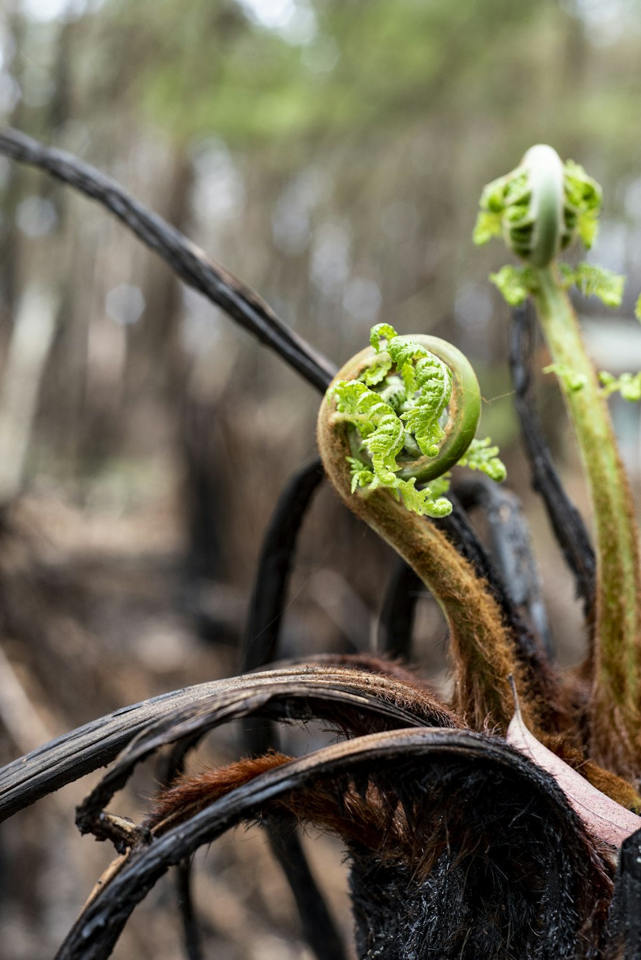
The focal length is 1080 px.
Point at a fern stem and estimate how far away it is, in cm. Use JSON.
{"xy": [441, 582], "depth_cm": 28.3}
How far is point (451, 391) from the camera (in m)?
0.269
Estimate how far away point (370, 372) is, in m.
0.273
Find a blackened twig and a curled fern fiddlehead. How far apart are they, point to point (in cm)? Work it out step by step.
Blackened twig: pixel (544, 464), depth ≈ 37.9 cm
Curled fern fiddlehead: pixel (384, 470), depth ≈ 26.1 cm
Difference in the image plane ≈ 6.4 cm
Depth difference = 37.9 − 26.1 = 11.8 cm
Total distance = √(difference in the image plane² + depth difference²) = √(6.4² + 11.8²) = 13.4 cm
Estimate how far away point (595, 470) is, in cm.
32.1
